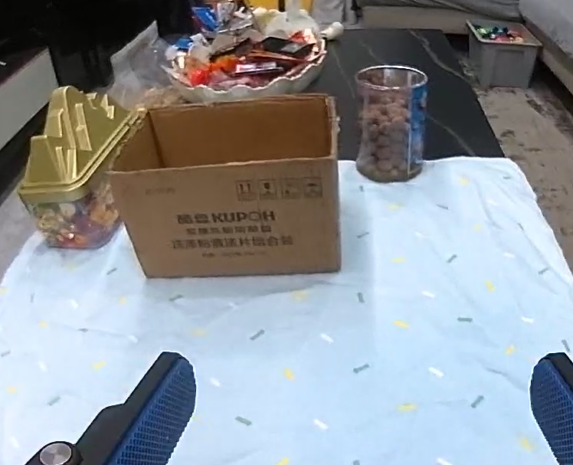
[INFO] 3D distance between point (367, 263) and point (407, 102): 8.6 inches
[INFO] point (407, 102) distance from viewpoint: 22.7 inches
[INFO] depth to point (100, 18): 79.8 inches
[INFO] d(point (241, 126), point (332, 442)): 14.9 inches
[INFO] measured depth of point (367, 263): 21.0 inches
[INFO] point (241, 126) observed depth: 22.6 inches
